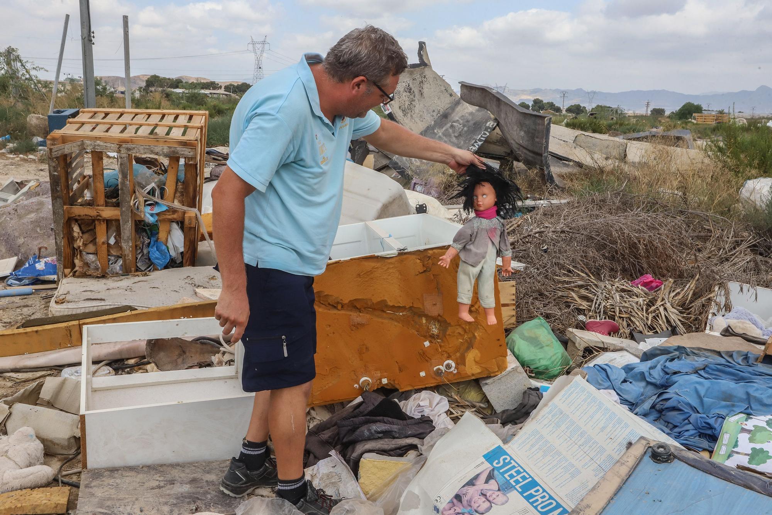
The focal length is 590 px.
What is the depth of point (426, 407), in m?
3.109
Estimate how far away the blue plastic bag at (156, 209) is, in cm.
471.9
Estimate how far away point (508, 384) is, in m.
3.287
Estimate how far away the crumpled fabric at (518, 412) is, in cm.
317.4
